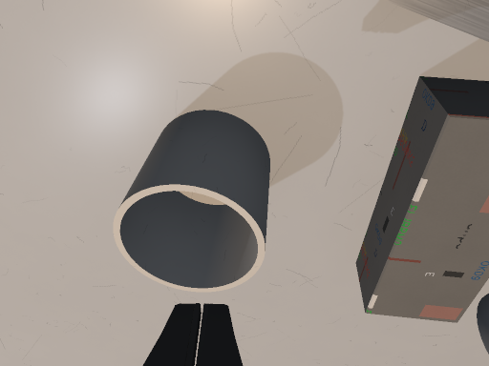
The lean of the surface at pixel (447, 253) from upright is 90°.
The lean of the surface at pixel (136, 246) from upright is 0°.
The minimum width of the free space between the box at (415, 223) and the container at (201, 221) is 6.2 centimeters.
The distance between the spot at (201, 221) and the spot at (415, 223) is 11.0 centimeters.
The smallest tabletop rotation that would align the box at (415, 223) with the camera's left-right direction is 88°.
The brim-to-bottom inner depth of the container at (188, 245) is 6.0 centimeters.
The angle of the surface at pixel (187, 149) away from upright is 0°.
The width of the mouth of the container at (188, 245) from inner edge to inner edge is 5.9 centimeters.
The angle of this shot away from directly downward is 38°.
